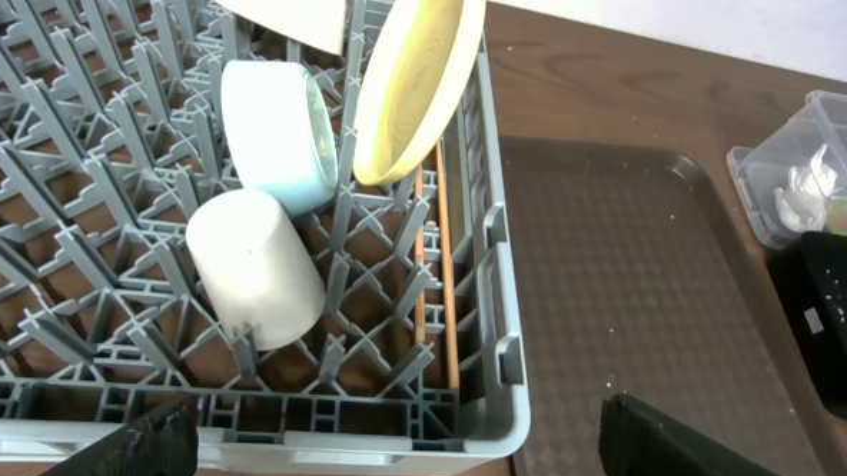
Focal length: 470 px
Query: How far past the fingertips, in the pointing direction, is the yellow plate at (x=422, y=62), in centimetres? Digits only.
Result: 32.0
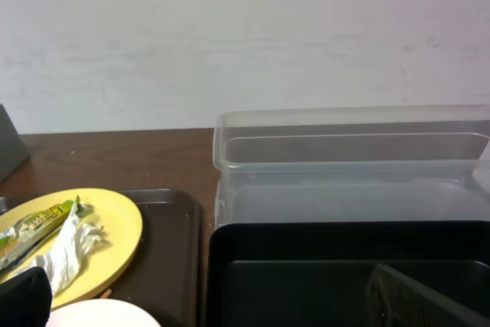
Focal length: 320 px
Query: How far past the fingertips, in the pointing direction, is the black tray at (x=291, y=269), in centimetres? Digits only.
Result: 17.1
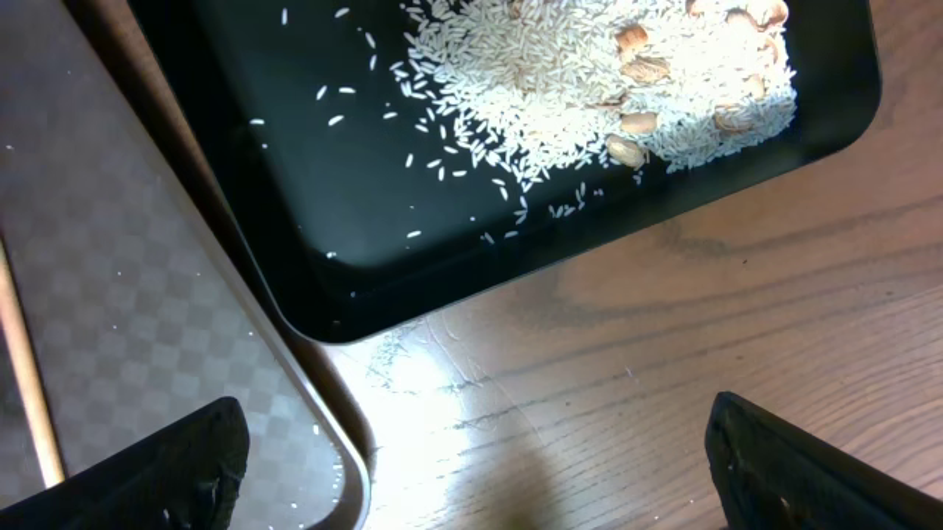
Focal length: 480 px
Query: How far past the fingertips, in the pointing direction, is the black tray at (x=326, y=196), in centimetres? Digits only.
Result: 14.7
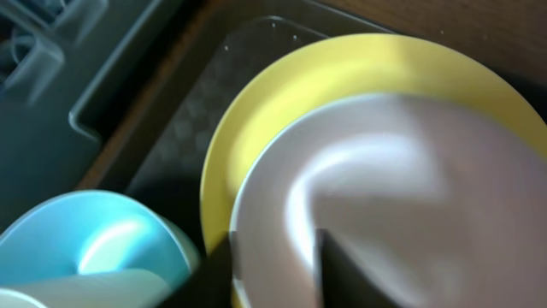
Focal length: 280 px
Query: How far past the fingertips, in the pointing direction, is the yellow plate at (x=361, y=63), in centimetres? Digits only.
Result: 9.8
